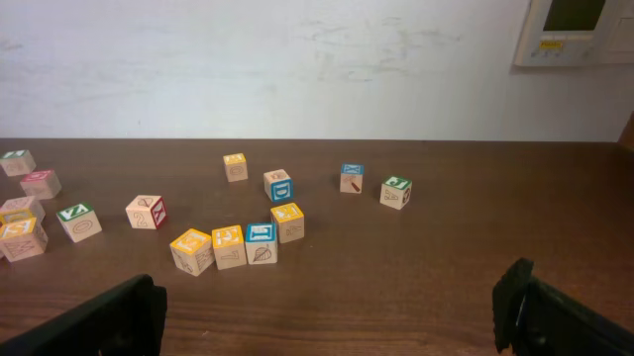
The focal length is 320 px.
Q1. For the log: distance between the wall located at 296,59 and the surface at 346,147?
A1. I'd say 17.8 cm.

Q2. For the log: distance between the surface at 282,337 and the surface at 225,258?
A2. I'd say 10.2 cm.

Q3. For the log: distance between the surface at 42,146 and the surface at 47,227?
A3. I'd say 30.8 cm.

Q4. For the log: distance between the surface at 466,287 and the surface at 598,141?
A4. I'd say 53.1 cm.

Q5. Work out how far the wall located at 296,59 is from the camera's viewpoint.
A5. Looks like 55.5 cm.

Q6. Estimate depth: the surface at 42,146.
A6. Roughly 60.5 cm.

